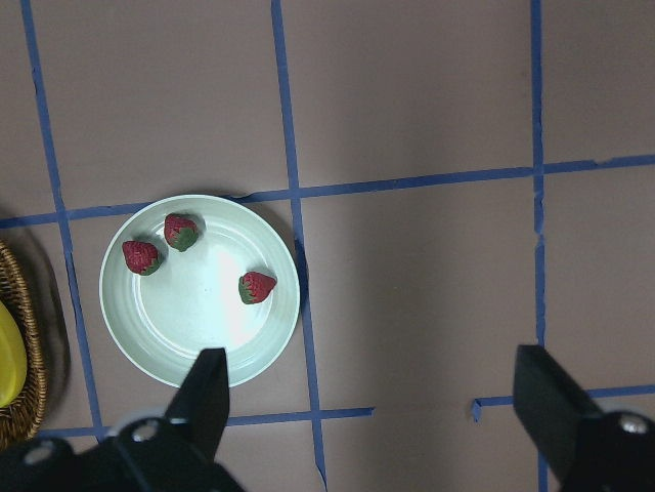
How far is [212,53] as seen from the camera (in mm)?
459

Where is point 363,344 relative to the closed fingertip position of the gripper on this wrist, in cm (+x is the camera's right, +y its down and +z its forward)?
(1.7, 6.6, 34.0)

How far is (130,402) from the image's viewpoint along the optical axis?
1.700ft

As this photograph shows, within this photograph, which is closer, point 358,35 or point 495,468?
point 358,35

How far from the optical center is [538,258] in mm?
480

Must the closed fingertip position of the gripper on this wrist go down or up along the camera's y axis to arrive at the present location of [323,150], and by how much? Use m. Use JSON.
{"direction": "up", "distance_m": 0.131}

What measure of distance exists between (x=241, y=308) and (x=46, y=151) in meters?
0.250

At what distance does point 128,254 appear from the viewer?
460 mm

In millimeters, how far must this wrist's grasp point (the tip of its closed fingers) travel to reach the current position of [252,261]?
337

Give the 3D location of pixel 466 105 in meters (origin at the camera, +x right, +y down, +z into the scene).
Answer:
(0.125, -0.134, 0.460)

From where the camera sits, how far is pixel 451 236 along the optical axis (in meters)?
0.479

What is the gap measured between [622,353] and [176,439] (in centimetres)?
51.9

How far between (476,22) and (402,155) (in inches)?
5.50

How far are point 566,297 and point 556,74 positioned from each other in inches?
8.63

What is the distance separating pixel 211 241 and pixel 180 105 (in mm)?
136

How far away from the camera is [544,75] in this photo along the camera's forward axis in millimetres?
454

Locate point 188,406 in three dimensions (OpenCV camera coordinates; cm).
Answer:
(-3.4, 3.8, 11.1)

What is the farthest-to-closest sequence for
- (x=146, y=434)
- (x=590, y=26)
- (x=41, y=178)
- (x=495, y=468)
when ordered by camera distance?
(x=495, y=468), (x=41, y=178), (x=590, y=26), (x=146, y=434)

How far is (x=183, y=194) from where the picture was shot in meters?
0.481

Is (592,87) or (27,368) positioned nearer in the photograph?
(592,87)

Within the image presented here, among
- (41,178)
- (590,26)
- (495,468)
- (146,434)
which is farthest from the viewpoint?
(495,468)

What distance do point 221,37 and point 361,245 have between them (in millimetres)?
242

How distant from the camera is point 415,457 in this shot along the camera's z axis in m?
0.517

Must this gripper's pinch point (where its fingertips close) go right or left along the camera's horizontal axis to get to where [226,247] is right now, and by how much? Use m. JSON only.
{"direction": "left", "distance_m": 0.122}

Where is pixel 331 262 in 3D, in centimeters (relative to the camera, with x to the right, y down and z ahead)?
(-0.5, 1.9, 48.7)

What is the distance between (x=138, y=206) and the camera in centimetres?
48.5
